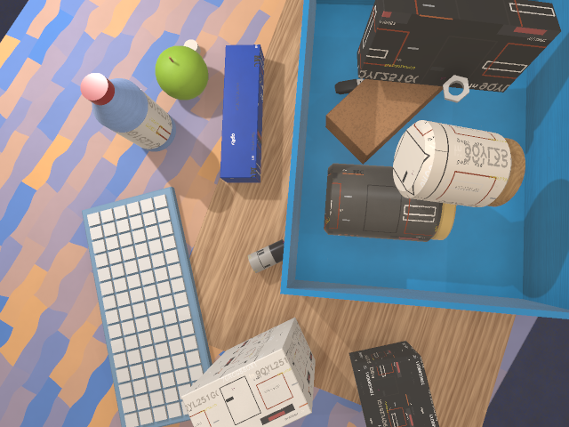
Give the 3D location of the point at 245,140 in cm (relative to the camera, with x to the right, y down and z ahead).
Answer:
(-5.0, -9.4, 48.5)

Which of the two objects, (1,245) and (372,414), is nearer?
(372,414)

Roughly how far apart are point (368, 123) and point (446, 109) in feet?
0.405

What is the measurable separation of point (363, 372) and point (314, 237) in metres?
0.174

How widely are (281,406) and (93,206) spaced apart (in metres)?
0.382

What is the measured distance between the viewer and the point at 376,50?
15.52 inches

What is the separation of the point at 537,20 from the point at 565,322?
1.277 meters

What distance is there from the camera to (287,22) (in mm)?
534

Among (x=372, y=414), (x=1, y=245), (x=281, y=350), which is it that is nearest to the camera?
(x=281, y=350)

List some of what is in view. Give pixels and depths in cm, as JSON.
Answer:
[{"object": "bottle", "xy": [129, 111], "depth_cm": 42.6}, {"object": "battery", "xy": [267, 256], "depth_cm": 47.7}, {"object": "jar", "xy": [457, 165], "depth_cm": 32.9}, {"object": "box", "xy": [376, 114], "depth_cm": 45.8}]

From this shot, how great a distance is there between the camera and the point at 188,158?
0.528 m

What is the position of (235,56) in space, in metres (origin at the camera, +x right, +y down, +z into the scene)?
(-0.065, -0.208, 0.498)

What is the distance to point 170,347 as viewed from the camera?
48.6 cm

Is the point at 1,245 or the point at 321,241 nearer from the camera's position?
the point at 321,241

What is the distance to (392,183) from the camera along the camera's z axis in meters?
0.410

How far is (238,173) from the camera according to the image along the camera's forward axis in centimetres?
48.1

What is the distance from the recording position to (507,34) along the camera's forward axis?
368 mm

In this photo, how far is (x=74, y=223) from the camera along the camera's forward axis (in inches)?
21.07
